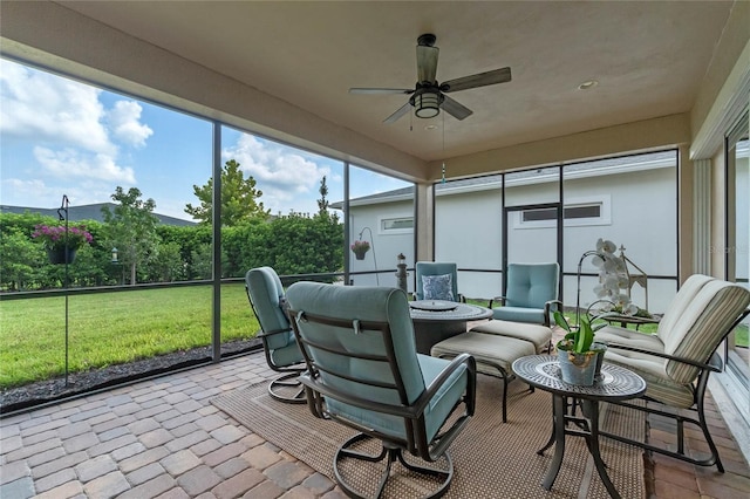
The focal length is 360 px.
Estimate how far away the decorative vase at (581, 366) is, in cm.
181.2
